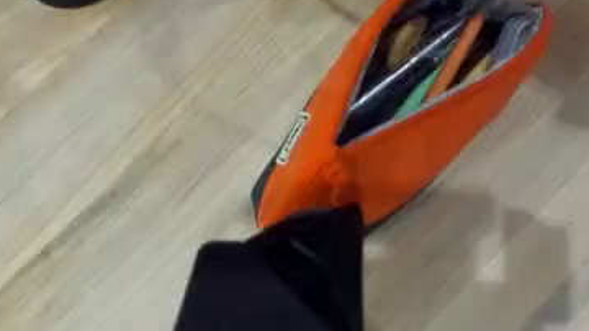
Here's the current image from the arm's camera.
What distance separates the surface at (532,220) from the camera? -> Looks like 40.2 cm.
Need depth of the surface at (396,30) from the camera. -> 39.4 cm or so.
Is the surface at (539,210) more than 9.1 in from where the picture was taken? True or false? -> true
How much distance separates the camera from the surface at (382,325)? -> The surface at (382,325) sits about 40.6 cm away.
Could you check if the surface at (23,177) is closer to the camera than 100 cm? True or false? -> true
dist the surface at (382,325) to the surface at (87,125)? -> Roughly 25.4 cm in a straight line.
